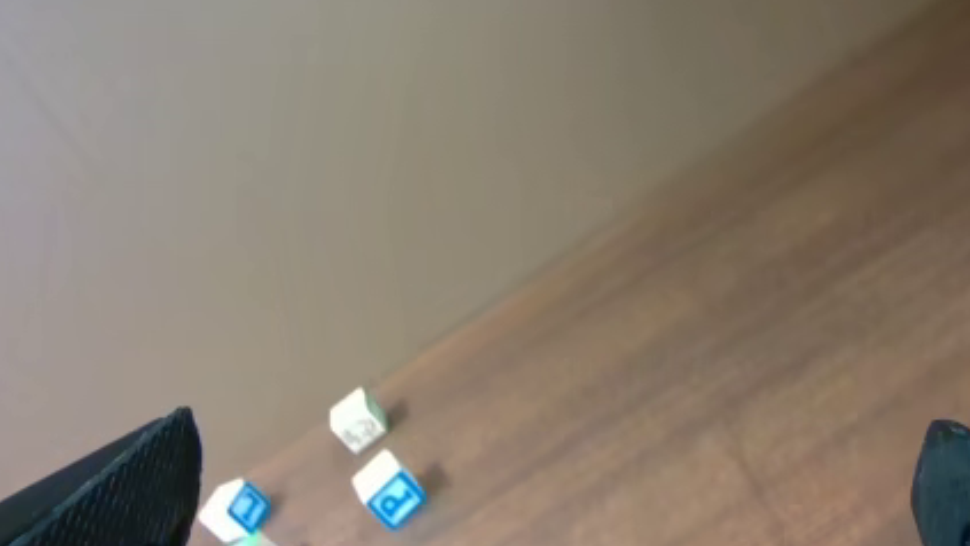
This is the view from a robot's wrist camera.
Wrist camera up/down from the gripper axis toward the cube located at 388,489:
Down.
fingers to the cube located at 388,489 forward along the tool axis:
0.268 metres.
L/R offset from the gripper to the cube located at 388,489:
0.107 metres left.
